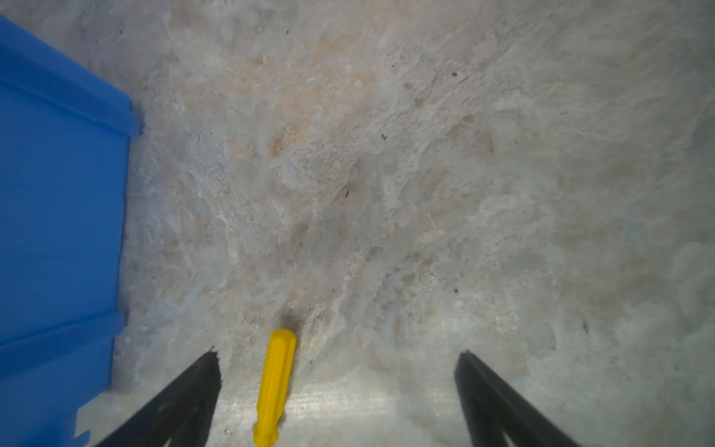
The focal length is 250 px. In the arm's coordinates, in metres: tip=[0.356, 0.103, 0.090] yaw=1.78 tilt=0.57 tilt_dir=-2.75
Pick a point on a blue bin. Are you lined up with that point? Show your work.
Blue bin: pixel (68, 120)
Spot straight below the gripper: (351, 312)
Offset right in the picture ≈ -0.160 m
Offset up in the picture ≈ 0.113 m
Picture right, in the arm's axes = (cos(yaw), sin(yaw)) = (cos(1.78), sin(1.78)) = (-0.208, 0.978)
Picture up, in the arm's axes = (-sin(yaw), cos(yaw)) = (-0.978, -0.208)
Move = offset right · picture right + offset up · picture up = -0.160 · (-0.208, 0.978) + 0.113 · (-0.978, -0.208) = (-0.077, -0.180) m
New position = tip + move = (0.356, 0.103) + (-0.077, -0.180) = (0.279, -0.077) m
Distance to move = √((-0.077)² + (-0.180)²) = 0.196 m
Lined up (within 0.02 m)? 0.196 ≥ 0.02, so no
